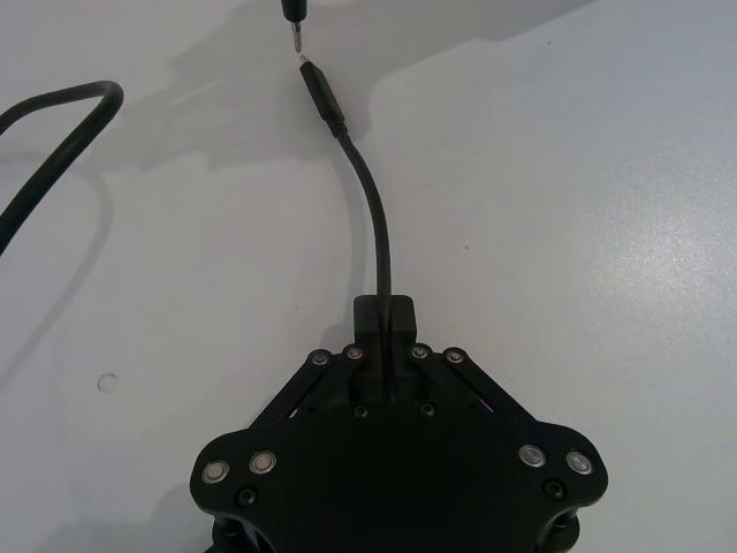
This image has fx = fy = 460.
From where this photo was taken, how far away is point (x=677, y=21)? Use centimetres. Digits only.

23.4

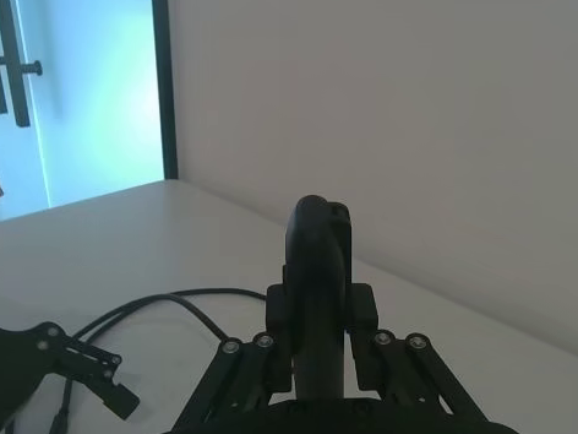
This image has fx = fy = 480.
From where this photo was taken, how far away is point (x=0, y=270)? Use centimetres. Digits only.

50.1

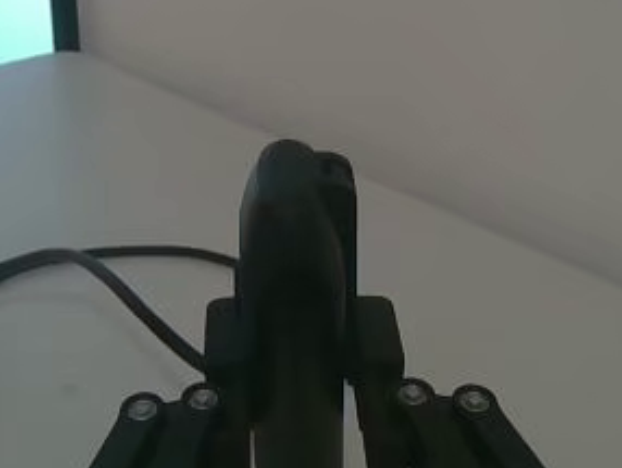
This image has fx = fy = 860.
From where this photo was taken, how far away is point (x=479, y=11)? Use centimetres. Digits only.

47.7

